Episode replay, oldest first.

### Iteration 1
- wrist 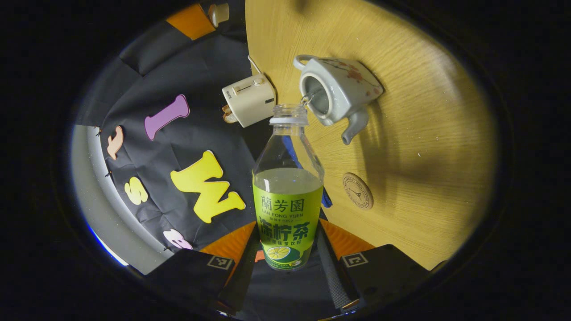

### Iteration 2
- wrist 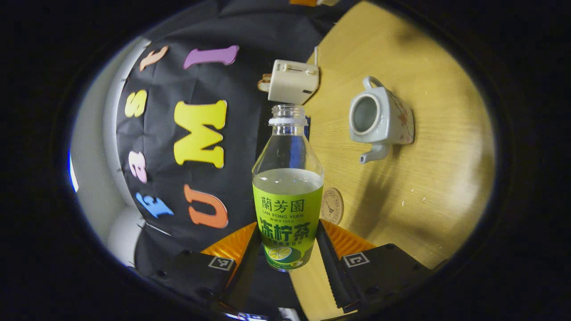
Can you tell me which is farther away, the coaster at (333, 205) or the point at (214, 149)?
The point at (214, 149)
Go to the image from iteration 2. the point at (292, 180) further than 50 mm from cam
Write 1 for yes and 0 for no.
1
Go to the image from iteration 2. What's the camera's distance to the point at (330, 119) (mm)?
326 mm
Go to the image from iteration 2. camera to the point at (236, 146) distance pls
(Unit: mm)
581 mm
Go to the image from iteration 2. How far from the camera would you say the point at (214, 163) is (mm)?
589 mm
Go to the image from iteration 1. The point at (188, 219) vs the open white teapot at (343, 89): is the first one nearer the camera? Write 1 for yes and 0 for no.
0
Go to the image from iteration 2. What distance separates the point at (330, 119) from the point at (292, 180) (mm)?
288 mm
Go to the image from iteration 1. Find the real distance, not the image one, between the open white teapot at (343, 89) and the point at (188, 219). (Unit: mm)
874 mm
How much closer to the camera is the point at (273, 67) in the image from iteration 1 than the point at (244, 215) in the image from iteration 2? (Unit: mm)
382 mm
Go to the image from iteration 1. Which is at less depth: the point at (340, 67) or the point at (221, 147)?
The point at (340, 67)
